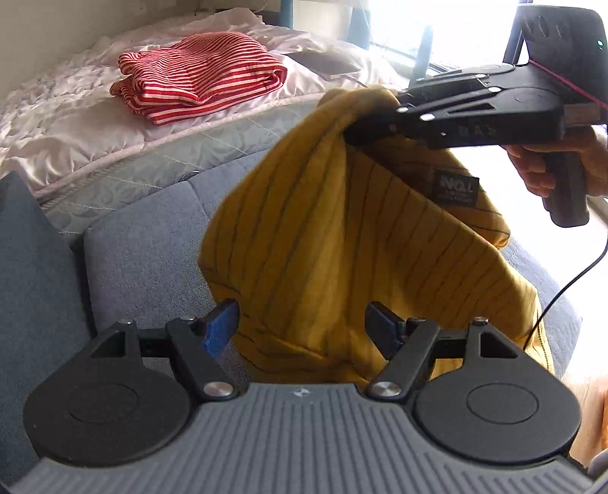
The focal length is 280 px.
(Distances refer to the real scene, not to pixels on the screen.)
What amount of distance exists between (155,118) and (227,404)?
0.322 meters

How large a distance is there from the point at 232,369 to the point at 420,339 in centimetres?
20.3

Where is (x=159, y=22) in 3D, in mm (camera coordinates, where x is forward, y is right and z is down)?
(1156, -882, -1304)

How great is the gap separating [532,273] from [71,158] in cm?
64.6

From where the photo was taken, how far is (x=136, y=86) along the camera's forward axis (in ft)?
0.822

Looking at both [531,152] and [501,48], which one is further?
[501,48]

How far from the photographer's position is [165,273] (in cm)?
29.1

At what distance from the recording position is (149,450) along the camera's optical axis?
3.6cm

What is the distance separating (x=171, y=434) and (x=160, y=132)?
34.4 cm

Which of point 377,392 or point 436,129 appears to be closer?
point 377,392

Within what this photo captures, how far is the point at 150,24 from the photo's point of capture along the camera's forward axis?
1.203 meters

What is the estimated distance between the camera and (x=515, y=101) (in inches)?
4.14

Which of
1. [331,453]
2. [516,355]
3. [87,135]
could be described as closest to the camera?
[331,453]

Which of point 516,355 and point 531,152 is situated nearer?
point 516,355

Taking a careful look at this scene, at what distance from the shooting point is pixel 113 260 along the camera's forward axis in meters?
0.293

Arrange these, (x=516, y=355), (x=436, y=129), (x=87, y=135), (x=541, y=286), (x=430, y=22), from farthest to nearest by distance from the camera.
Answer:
(x=430, y=22)
(x=541, y=286)
(x=87, y=135)
(x=436, y=129)
(x=516, y=355)

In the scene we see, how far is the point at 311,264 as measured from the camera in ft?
0.486

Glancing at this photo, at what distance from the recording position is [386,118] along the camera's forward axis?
0.509 ft

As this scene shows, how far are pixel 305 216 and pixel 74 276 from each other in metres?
0.329

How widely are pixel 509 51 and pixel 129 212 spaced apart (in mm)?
1374

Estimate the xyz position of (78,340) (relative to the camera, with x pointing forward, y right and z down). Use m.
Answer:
(0.208, -0.234, 0.106)

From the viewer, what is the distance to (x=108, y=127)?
26.3 centimetres

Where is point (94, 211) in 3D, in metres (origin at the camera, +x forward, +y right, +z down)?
(0.325, -0.304, -0.038)
